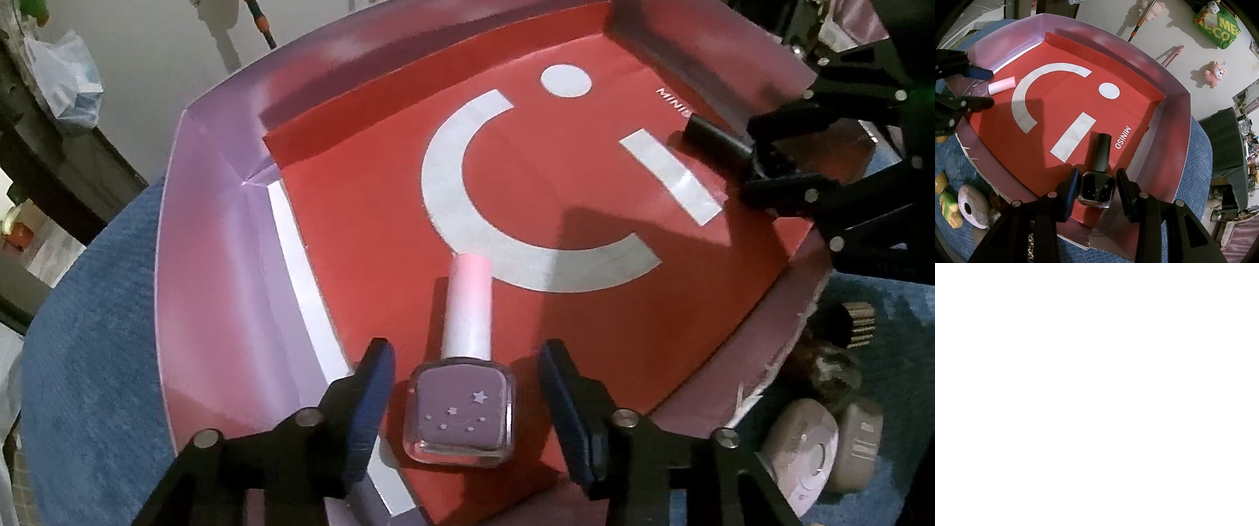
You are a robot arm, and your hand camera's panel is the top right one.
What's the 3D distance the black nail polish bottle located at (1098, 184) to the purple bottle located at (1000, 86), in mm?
Around 175 millimeters

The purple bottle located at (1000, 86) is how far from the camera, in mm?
Around 118 millimeters

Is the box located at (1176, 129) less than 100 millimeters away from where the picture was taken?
No

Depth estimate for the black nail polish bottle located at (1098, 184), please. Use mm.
Around 110 millimeters

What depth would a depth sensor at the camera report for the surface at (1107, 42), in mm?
Around 151 millimeters

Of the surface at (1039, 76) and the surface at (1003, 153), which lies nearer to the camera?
The surface at (1003, 153)

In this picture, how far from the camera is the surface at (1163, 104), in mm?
Around 175 millimeters

